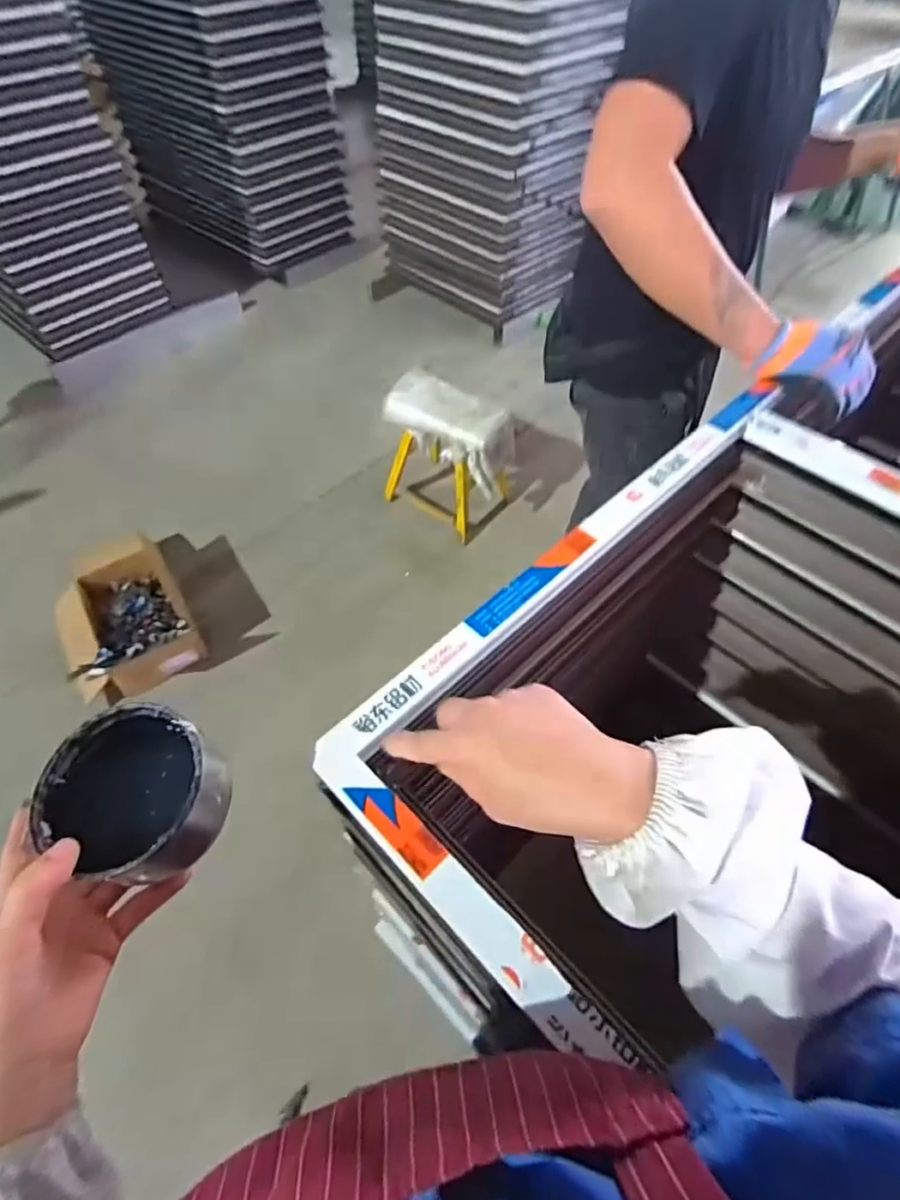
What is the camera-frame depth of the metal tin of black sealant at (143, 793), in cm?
37.8
